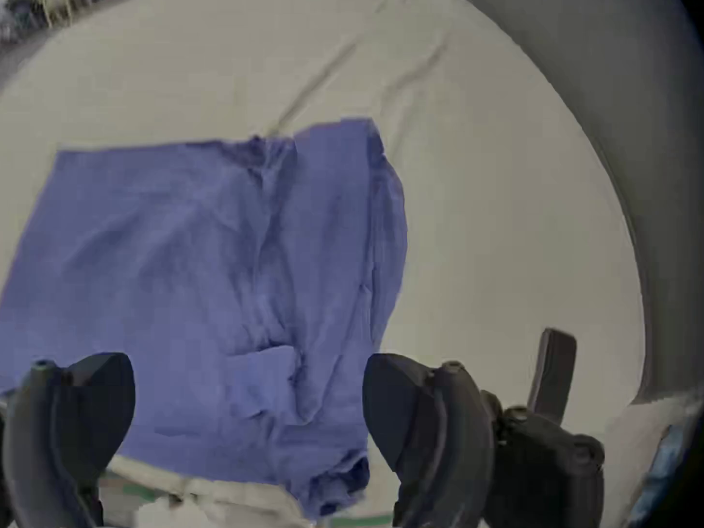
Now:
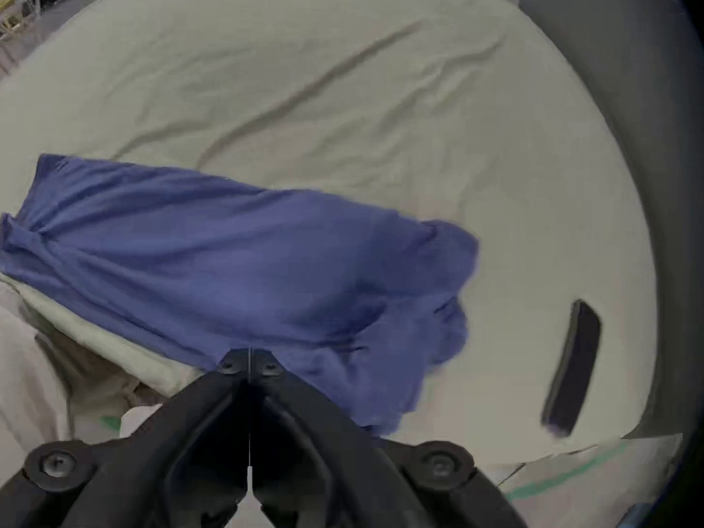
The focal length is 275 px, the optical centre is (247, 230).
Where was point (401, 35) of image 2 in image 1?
[329, 74]
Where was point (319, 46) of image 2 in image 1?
[239, 112]
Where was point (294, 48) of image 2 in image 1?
[213, 120]
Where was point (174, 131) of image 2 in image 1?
[102, 250]
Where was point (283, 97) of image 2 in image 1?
[203, 194]
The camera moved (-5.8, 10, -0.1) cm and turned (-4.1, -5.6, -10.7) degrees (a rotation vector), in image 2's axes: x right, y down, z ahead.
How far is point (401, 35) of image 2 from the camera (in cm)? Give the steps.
Match in image 1: (329, 74)
Lens distortion: too large to triangulate
Estimated depth: about 37.6 cm
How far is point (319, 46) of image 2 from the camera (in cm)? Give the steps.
Match in image 1: (239, 112)
Lens distortion: too large to triangulate
Estimated depth: about 38.0 cm
